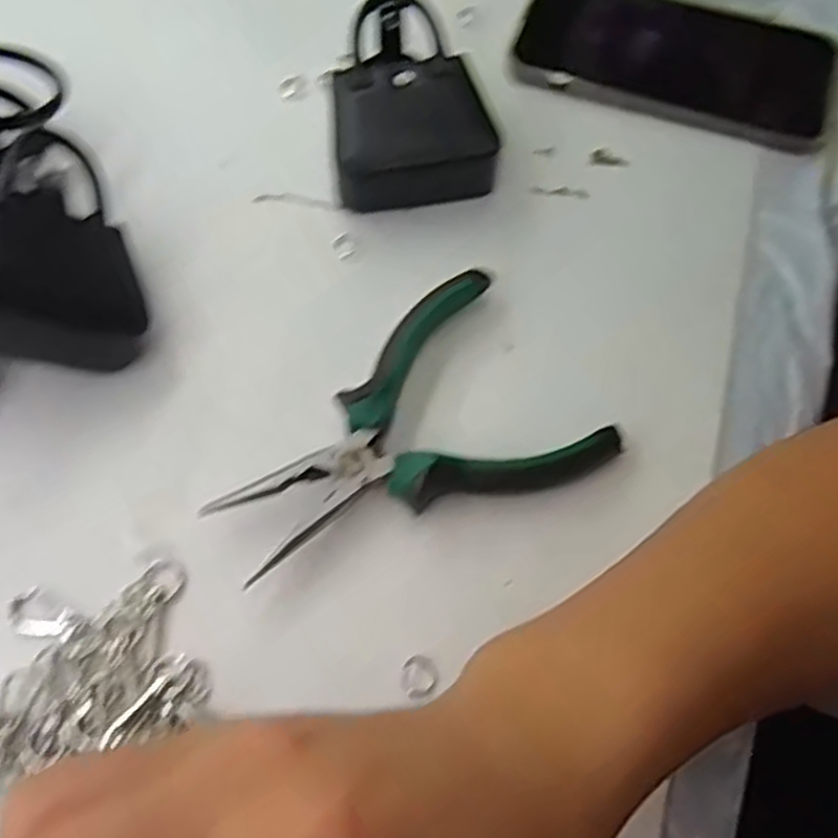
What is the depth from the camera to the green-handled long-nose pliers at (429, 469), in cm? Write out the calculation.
Edge pixels: (201, 513), (491, 275)
Physical size parallel to the image plane: about 14.7 cm
Size in pixels = sqrt((491 - 201)^2 + (513 - 275)^2) = 375 px
Focal length: about 780 px
Depth = focal length * physical size / size in pixels = 780 * 14.7 / 375 = 30.6 cm
